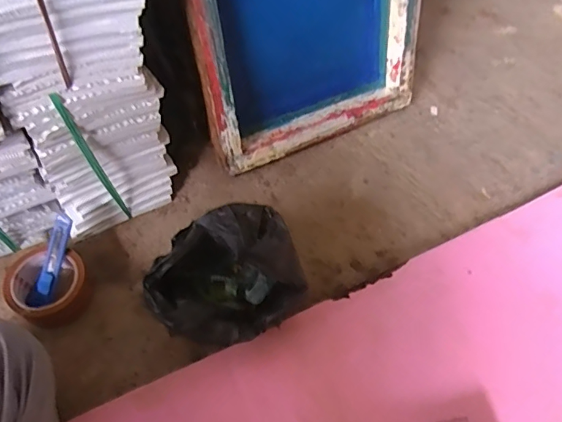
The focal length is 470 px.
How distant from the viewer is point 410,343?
2.001 ft

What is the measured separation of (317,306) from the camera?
622mm

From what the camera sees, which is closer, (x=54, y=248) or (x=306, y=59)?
(x=54, y=248)

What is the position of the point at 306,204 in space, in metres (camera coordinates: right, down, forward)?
(0.041, -0.010, 0.734)

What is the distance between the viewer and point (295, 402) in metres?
0.560

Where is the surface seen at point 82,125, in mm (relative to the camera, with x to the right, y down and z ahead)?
(-230, -99, 539)

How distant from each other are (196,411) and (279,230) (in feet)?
0.777

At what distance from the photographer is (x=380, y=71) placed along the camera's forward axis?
799mm

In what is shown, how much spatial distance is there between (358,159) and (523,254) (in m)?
0.288

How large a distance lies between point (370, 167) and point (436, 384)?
1.150 feet

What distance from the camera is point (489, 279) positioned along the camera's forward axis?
655mm

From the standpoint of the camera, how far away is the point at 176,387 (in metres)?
0.560

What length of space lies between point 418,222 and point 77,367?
520 mm

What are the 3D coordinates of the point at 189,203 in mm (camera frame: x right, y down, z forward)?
(-143, -12, 723)

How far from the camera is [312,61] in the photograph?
2.479 feet

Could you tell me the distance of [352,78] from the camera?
793 mm

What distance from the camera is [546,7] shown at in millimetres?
990

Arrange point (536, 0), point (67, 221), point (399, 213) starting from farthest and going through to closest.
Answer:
point (536, 0) → point (399, 213) → point (67, 221)

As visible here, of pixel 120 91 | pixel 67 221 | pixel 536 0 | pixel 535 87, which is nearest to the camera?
pixel 120 91

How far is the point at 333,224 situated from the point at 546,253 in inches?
12.22

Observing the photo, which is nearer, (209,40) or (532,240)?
(209,40)

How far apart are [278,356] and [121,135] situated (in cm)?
34.2

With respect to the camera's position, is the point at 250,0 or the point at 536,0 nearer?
the point at 250,0
